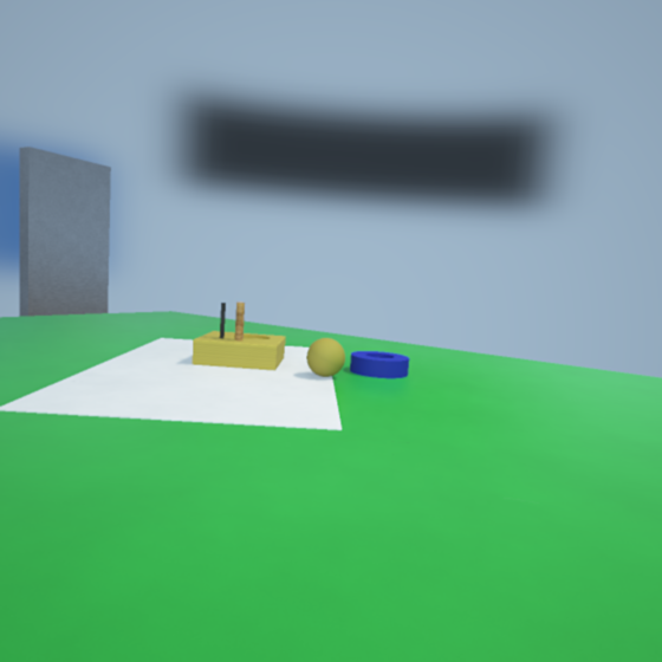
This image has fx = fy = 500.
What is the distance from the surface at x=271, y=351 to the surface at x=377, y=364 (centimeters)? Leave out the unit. 11.3
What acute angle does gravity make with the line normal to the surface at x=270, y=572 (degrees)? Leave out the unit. 0
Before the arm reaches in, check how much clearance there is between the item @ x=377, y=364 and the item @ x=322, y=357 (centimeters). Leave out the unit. 2.5
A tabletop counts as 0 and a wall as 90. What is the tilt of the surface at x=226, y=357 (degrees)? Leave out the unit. 90
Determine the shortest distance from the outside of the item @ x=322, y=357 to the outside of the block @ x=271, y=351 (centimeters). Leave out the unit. 3.4
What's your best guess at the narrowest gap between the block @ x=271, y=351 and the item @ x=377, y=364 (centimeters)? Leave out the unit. 7.9
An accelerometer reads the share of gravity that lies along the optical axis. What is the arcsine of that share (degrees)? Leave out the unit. 6
